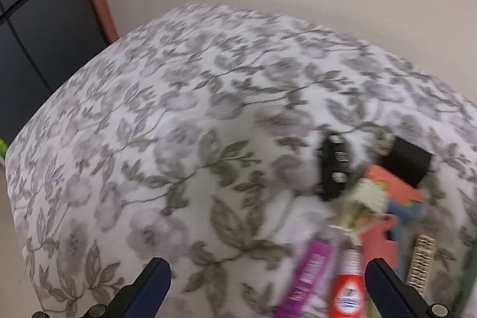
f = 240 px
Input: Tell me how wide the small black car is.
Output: 3.3 centimeters.
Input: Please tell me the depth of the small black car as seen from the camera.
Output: 21.8 centimeters.
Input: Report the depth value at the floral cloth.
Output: 26.1 centimeters.
